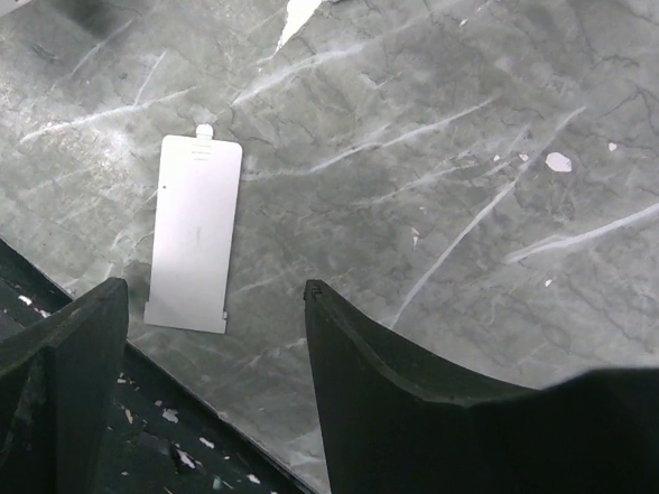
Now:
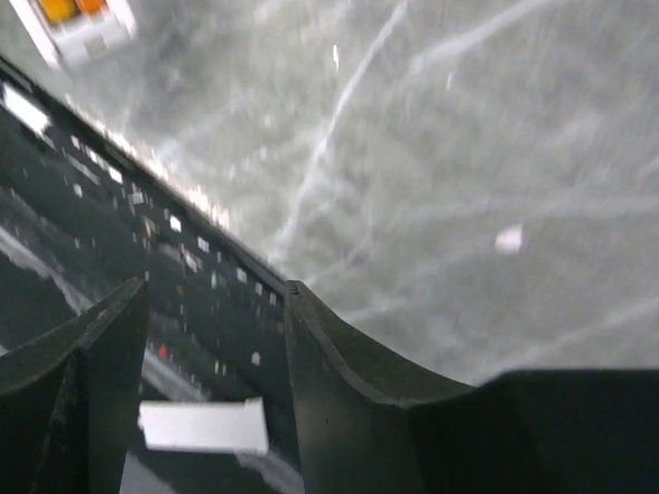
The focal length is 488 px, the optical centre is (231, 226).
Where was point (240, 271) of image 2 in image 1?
[252, 475]
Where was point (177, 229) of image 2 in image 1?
[171, 422]
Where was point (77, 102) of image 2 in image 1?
[30, 244]
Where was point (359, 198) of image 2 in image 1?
hidden
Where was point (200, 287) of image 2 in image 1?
[196, 490]
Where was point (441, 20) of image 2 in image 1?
[553, 211]
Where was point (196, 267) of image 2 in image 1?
[194, 467]
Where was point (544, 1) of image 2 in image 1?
out of view
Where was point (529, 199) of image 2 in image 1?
hidden
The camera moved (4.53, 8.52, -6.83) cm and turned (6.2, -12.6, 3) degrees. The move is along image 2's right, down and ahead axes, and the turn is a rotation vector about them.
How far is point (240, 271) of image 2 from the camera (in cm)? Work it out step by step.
Match in image 1: (252, 475)
Lens distortion: small
With the camera's turn undone = (252, 475) rotated by (-6.2, 12.6, -3) degrees = (384, 553)
Disparity in y = 553 - 271 = 282 px
Pixels from centre = 553 - 226 = 327 px
Depth = (focal length * move down - pixels from centre * move ahead) / disparity = (488 * 8.52 - 327 * (-6.83)) / 282 = (4157.76 - (-2233.41)) / 282 = 6391.17 / 282 = 22.7 cm
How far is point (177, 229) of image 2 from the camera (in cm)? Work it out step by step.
Match in image 1: (171, 422)
Lens distortion: small
With the camera's turn undone = (171, 422) rotated by (-6.2, 12.6, -3) degrees = (291, 487)
Disparity in y = 487 - 229 = 258 px
Pixels from centre = 487 - 226 = 261 px
Depth = (focal length * move down - pixels from centre * move ahead) / disparity = (488 * 8.52 - 261 * (-6.83)) / 258 = (4157.76 - (-1782.63)) / 258 = 5940.39 / 258 = 23.0 cm
